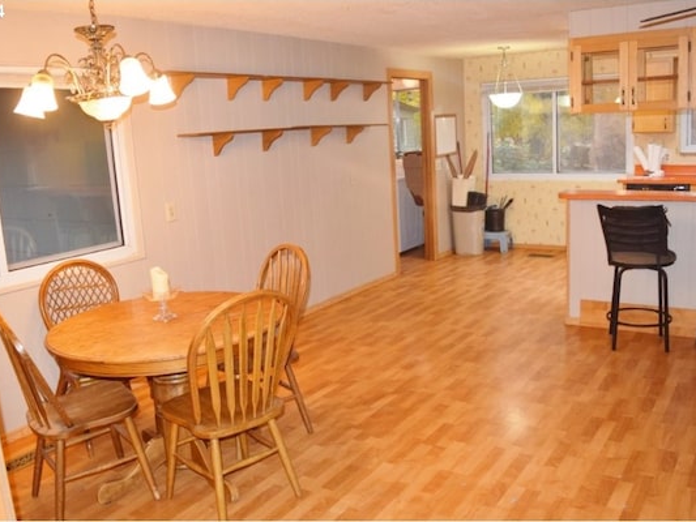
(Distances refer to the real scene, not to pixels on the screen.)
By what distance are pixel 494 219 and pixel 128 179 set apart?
4.97 m

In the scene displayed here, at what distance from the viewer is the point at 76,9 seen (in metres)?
3.77

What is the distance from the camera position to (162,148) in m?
4.43

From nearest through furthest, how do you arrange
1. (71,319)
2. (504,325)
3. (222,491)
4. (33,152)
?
(222,491)
(71,319)
(33,152)
(504,325)

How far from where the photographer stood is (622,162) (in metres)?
7.50

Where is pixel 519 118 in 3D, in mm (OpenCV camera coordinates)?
(2006, -1676, 8134)

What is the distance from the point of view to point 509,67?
793 cm

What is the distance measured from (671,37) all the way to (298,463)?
397 centimetres

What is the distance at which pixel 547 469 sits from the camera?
2.98 m

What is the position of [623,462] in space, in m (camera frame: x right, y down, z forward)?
(1.19, 0.87, 2.99)

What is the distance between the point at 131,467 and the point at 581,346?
114 inches

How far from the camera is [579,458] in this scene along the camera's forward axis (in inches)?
120

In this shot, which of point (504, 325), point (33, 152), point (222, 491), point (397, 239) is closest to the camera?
point (222, 491)

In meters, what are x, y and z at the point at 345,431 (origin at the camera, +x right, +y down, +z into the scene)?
(-0.01, 0.85, 3.49)

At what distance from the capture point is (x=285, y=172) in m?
5.52

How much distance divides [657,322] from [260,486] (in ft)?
10.2

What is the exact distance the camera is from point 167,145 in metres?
4.47

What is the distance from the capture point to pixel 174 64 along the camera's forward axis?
4507 mm

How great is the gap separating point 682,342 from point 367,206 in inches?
121

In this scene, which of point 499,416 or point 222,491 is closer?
point 222,491

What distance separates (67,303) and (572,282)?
3.38 meters

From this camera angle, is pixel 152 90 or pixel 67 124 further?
pixel 67 124
